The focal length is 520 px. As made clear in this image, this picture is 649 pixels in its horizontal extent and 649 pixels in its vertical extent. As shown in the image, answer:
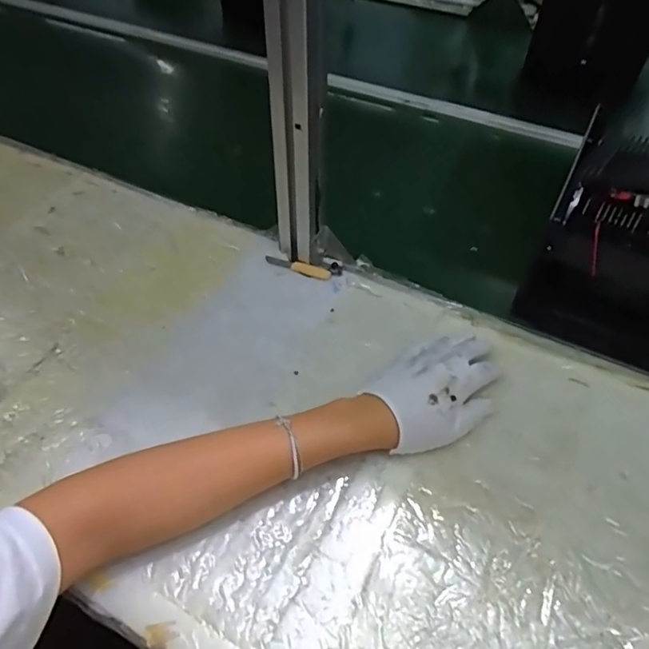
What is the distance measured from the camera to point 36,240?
650 millimetres

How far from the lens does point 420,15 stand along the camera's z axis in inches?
51.52

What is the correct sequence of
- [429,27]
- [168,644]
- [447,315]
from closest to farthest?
[168,644] < [447,315] < [429,27]

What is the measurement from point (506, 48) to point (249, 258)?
971 mm

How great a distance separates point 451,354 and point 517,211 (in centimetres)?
49.5

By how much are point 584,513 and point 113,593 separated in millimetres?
382

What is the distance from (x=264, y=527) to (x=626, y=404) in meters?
0.360

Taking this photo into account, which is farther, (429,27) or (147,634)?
(429,27)

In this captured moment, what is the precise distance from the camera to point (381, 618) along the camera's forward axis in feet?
1.262

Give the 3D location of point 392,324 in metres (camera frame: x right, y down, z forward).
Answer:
(0.072, 0.000, 0.556)

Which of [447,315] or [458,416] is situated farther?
[447,315]

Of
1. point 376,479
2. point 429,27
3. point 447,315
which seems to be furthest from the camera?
point 429,27

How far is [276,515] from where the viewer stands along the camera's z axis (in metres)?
0.433

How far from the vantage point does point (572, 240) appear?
1.780 ft

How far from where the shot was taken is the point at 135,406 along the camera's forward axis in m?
0.498

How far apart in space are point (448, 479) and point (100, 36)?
4.001 feet

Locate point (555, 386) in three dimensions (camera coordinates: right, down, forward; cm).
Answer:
(22.7, 6.1, 51.3)

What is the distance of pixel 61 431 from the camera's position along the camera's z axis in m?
0.474

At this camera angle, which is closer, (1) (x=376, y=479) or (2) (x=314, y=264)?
(1) (x=376, y=479)

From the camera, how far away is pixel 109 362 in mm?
533

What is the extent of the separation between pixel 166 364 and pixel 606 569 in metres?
0.430

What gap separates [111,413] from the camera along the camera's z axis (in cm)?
48.9

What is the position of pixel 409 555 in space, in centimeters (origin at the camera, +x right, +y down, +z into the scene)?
(6.8, 18.4, 41.4)
